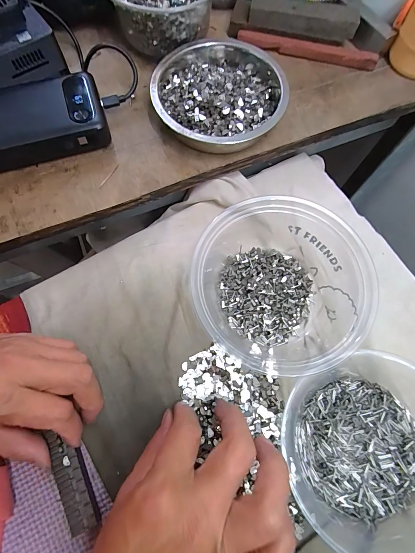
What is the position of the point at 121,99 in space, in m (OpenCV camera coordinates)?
(-0.081, -0.167, 0.280)

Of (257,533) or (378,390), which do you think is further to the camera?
(378,390)

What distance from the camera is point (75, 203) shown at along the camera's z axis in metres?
0.260

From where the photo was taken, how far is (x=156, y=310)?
0.259 m

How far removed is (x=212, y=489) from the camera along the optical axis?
155 mm

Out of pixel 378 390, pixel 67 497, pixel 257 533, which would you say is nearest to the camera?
pixel 257 533

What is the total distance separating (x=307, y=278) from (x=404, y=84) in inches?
9.24

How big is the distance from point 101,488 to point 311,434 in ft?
0.519

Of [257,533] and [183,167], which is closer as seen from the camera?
[257,533]

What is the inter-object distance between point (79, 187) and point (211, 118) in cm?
13.1

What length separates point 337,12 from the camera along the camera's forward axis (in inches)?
11.90

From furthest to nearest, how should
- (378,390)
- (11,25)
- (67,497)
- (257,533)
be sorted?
(11,25) > (378,390) > (67,497) > (257,533)

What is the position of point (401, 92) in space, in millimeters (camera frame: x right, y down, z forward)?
(200, -190, 308)

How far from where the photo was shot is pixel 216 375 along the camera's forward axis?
0.239m

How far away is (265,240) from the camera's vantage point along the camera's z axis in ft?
0.938

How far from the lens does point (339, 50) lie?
310 mm

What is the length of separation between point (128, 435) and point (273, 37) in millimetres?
405

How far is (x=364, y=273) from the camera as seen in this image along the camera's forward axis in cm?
22.8

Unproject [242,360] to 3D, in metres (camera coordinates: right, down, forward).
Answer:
(0.029, 0.070, 0.246)

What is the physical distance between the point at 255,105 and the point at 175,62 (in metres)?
0.095

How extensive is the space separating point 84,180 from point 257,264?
0.174 m

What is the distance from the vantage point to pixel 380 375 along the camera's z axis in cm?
25.7

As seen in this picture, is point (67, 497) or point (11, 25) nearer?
point (67, 497)
